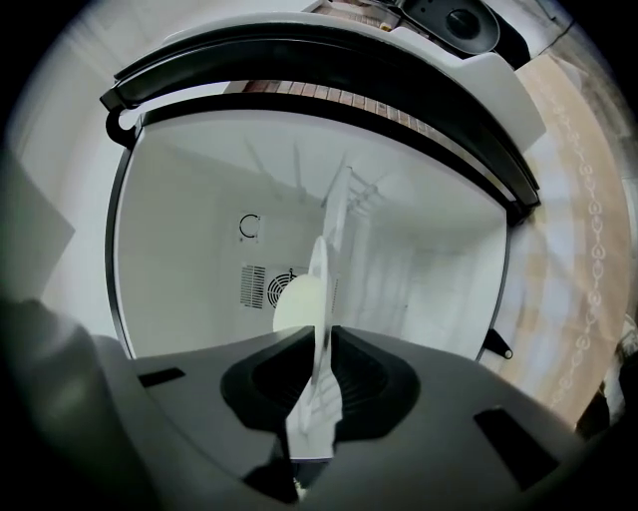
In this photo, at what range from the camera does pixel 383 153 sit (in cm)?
9.6

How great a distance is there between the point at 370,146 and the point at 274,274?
0.836ft

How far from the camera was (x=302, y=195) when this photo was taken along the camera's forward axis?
0.210 metres

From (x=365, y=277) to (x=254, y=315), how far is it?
24.1cm

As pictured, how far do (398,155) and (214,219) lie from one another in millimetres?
307

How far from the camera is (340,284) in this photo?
294mm

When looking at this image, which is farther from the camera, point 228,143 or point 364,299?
point 364,299

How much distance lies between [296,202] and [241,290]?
0.203m

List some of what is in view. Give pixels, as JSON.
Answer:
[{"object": "plate", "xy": [317, 284]}]

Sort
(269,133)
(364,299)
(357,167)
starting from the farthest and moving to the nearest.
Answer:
1. (364,299)
2. (357,167)
3. (269,133)

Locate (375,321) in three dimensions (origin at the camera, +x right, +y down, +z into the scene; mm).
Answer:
(123, 150, 312)

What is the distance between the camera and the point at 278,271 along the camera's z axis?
0.923ft

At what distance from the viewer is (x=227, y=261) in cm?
27.0

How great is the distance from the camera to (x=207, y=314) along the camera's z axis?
271 millimetres

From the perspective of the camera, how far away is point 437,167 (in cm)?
9.5

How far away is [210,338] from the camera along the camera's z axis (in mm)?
274

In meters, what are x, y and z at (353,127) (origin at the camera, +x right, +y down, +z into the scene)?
(0.022, -0.087, 0.083)

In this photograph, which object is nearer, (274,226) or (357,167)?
(357,167)
